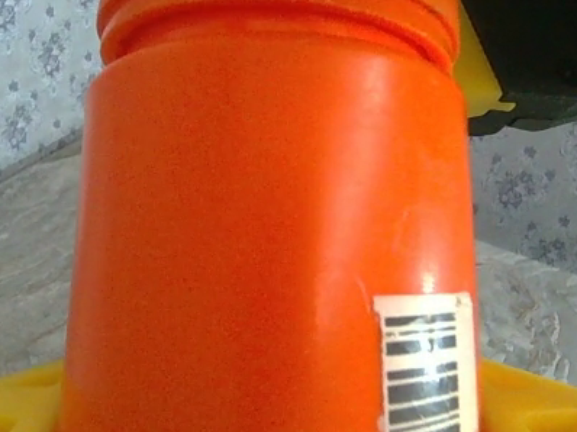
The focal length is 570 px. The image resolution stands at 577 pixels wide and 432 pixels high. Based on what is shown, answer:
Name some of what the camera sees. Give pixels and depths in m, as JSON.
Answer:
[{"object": "barcode label", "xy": [424, 403], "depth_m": 0.059}, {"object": "orange bottle", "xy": [252, 258], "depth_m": 0.056}]

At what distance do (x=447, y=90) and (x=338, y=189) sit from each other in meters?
0.021

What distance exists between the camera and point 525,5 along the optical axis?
0.361 ft

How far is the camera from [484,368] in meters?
0.083

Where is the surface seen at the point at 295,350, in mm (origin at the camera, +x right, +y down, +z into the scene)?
(1, 13, 55)

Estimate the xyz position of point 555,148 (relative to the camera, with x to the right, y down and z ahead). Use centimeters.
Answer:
(27.6, -7.0, 59.6)

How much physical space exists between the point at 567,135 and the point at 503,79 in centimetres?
53.8

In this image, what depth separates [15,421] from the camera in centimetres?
6.8

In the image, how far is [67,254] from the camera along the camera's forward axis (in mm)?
482

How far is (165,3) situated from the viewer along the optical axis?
0.062 metres

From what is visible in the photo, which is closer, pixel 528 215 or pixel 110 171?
pixel 110 171

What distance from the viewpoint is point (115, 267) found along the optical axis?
60 millimetres

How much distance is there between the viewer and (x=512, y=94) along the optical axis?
0.108 m

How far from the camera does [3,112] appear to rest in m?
0.551

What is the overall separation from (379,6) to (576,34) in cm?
6.5

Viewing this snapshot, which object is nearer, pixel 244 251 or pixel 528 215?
pixel 244 251

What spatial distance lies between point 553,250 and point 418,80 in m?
0.652

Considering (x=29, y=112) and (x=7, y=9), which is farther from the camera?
(x=29, y=112)
